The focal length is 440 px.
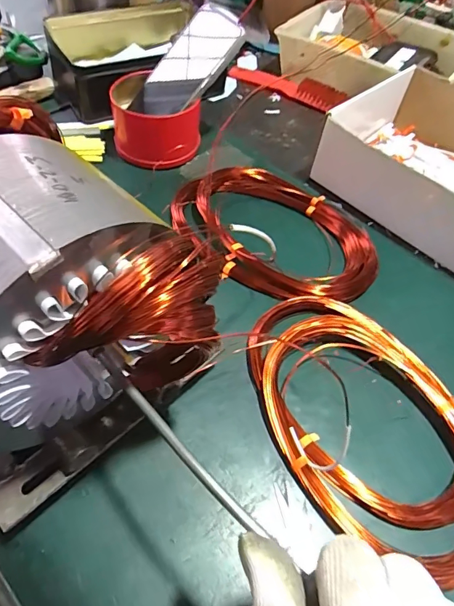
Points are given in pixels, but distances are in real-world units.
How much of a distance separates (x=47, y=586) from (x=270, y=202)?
1.358ft

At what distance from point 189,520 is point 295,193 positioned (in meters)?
0.355

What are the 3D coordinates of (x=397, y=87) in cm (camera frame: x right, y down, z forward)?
(20.4, -25.9, 56.0)

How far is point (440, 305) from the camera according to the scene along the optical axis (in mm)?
441

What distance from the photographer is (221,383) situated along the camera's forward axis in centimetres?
36.6

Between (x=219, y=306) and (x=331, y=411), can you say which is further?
(x=219, y=306)

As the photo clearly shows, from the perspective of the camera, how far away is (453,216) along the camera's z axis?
44.4 centimetres

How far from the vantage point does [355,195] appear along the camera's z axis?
0.518m

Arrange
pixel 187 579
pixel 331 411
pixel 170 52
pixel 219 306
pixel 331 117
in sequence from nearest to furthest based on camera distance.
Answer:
pixel 187 579 < pixel 331 411 < pixel 219 306 < pixel 331 117 < pixel 170 52

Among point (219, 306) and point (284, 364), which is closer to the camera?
point (284, 364)

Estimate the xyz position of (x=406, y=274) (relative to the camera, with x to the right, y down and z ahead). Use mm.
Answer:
(180, -28, 458)

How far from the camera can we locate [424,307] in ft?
1.433

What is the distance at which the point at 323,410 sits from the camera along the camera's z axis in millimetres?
362

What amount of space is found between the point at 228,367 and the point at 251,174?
0.245 metres

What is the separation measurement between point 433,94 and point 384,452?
44.7cm

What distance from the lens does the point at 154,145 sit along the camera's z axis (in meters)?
0.518

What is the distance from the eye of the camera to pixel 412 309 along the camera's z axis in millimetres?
433

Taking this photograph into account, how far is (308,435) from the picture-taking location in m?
0.341

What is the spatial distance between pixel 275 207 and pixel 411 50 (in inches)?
14.84

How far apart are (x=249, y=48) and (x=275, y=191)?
1.191 feet

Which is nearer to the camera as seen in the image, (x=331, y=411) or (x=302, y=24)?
(x=331, y=411)

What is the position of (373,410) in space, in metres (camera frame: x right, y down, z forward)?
(0.115, 0.085, 0.351)

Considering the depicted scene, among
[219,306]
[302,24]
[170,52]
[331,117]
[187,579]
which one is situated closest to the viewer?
[187,579]
